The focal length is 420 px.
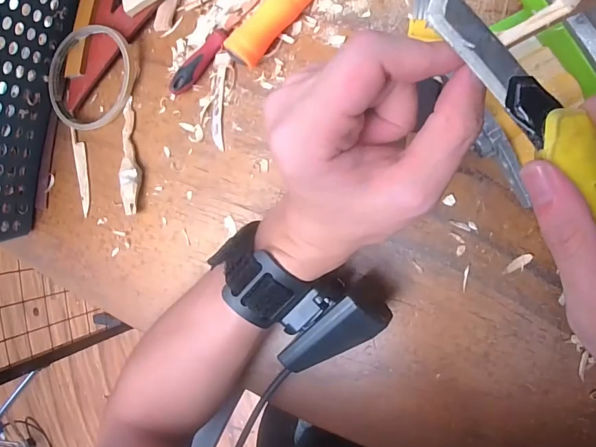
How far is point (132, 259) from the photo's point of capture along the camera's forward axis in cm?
31.1

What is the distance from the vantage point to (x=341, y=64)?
129 millimetres

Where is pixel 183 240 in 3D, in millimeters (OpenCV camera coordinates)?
(-84, 12, 297)

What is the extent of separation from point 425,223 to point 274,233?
9.9 cm

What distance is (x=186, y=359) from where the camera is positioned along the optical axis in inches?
9.32

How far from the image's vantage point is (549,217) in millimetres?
124

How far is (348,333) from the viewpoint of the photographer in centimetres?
22.7

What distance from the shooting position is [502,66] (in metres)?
0.128

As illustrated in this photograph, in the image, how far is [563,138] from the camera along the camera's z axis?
121 millimetres

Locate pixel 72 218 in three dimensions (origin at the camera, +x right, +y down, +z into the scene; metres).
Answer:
(-0.198, -0.003, 0.326)

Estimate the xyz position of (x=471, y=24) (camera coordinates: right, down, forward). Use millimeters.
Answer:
(58, -71, 128)

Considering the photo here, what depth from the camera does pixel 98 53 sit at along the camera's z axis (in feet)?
0.975

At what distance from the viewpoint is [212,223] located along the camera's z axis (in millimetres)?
290
